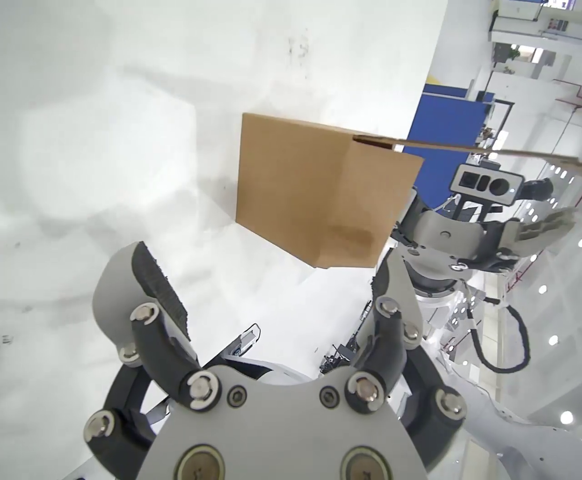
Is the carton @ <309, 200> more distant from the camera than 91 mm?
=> Yes.
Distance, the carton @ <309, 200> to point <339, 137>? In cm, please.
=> 3.6 cm.
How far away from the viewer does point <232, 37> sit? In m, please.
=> 0.112 m.
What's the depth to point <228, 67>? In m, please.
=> 0.118 m.
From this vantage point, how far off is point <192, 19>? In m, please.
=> 0.094 m.
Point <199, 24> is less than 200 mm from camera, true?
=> Yes.
